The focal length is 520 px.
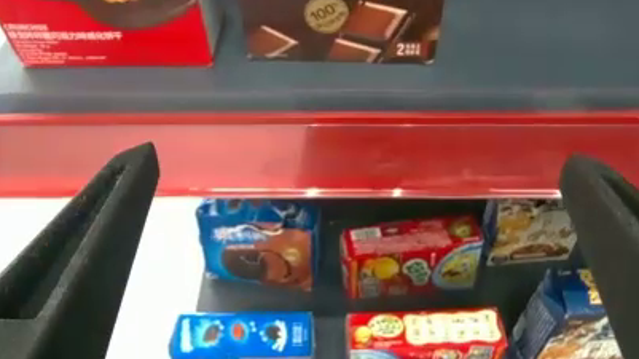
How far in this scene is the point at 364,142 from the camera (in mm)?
233

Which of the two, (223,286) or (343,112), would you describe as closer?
(343,112)

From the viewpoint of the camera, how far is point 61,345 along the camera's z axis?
0.08 meters

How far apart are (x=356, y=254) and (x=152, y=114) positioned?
1.215ft

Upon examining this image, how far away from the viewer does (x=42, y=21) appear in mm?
230

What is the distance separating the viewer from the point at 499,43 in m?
0.26

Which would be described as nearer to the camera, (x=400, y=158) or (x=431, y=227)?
(x=400, y=158)

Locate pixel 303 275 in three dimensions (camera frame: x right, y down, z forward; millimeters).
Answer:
(-19, 117, 629)

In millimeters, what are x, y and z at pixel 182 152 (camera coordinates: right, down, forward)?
(-63, -12, 239)

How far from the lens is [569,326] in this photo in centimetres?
45.3

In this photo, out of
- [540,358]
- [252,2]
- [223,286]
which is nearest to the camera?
[252,2]

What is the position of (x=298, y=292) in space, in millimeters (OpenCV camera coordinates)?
(-25, 140, 635)

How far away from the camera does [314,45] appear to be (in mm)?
240

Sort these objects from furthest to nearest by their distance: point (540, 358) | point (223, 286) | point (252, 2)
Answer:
point (223, 286) > point (540, 358) > point (252, 2)

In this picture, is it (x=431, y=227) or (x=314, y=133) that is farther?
(x=431, y=227)

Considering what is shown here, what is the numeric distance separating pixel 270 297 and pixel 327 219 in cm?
11.9

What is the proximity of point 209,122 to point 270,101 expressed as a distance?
2.9cm

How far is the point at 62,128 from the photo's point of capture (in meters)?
0.23

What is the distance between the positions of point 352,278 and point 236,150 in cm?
38.3

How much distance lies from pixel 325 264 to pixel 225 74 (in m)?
0.44

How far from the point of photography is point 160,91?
0.24 meters

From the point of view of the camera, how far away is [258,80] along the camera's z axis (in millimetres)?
241

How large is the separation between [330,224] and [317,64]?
0.39m
